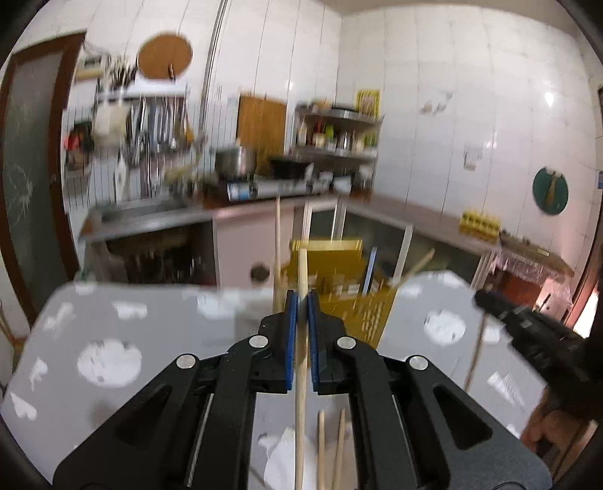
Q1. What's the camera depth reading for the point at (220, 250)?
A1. 43.5 inches

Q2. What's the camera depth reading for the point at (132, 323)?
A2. 12.1 inches

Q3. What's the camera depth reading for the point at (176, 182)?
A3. 48.9 inches

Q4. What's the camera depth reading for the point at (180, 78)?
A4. 41.0 inches

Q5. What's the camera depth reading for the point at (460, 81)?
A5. 46.1 inches

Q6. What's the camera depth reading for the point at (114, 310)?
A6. 12.5 inches

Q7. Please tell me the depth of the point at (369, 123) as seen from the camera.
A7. 70.7 inches

